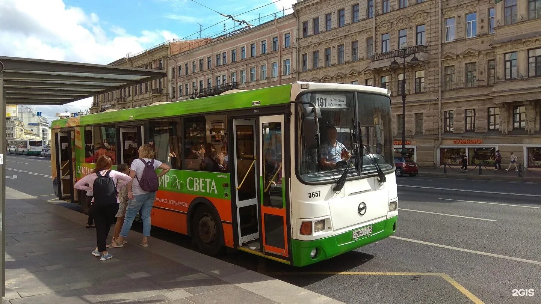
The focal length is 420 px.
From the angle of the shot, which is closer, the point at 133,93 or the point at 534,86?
the point at 534,86

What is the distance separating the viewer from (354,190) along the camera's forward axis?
19.7ft

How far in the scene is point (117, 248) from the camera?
713 centimetres

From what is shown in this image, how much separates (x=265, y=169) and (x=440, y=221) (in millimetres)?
5520

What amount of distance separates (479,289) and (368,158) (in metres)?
2.26

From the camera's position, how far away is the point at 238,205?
6555 millimetres

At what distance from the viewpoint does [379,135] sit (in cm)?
654

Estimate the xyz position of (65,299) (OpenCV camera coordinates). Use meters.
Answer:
(-2.31, 1.67, 4.73)

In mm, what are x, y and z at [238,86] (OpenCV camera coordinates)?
(-4063, -8197, 52438)

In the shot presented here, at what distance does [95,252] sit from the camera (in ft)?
21.5

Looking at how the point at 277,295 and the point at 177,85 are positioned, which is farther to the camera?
the point at 177,85

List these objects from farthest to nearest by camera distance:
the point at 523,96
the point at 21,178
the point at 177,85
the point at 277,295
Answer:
the point at 177,85
the point at 523,96
the point at 21,178
the point at 277,295

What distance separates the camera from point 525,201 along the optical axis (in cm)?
1291

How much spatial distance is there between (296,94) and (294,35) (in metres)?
41.6

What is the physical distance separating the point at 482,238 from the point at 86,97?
979 cm

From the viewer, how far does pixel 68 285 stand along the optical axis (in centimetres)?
522

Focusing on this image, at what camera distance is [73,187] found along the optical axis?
1229 cm

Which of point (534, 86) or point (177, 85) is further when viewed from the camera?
point (177, 85)

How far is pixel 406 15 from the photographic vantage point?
35438 millimetres

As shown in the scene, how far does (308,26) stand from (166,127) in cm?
3851

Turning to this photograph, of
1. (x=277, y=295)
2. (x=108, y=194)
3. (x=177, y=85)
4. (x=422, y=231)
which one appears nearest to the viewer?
(x=277, y=295)

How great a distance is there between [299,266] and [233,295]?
1092 mm

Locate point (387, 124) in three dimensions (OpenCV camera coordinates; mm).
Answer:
(1886, -439, 6758)
